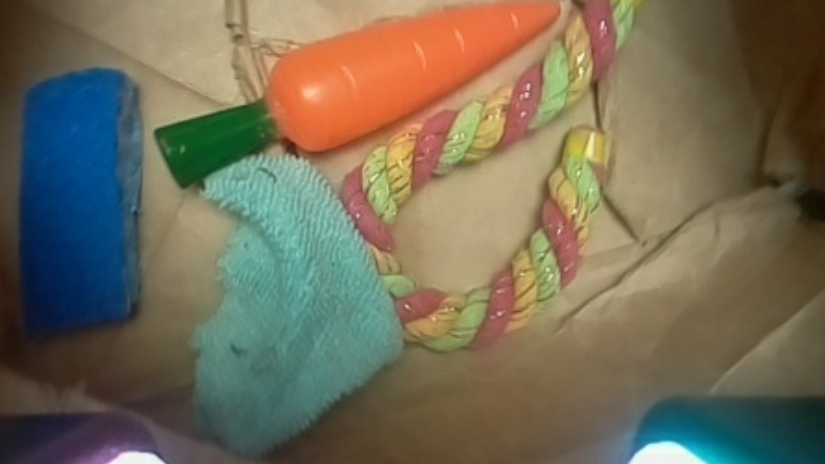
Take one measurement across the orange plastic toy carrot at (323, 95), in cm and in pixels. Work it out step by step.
Real size ≈ 12.3 cm
Edges: (166, 158), (557, 2)
Apparent size = √((557 − 166)² + (158 − 2)²) = 421 px
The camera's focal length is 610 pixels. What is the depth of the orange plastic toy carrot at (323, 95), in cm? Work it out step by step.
Distance = focal length × real size ÷ apparent size = 610 × 12.3 ÷ 421 = 17.8 cm
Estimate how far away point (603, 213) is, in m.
0.195
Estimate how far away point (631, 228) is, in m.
0.196
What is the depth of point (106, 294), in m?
0.160
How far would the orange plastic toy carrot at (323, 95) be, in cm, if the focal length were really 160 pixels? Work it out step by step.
Distance = focal length × real size ÷ apparent size = 160 × 12.3 ÷ 421 = 4.7 cm
